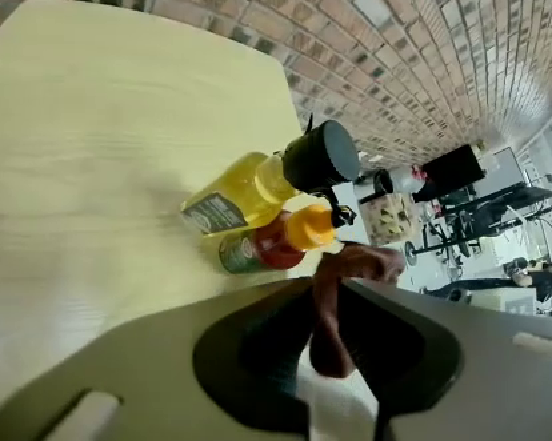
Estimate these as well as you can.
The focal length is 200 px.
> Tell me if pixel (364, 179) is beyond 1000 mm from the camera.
Yes.
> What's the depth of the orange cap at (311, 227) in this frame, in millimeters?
134 mm.
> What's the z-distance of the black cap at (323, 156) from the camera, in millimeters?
83 mm.
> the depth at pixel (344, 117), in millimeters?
752 mm.
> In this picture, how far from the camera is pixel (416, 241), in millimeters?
2052 mm.
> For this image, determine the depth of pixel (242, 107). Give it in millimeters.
330 mm.
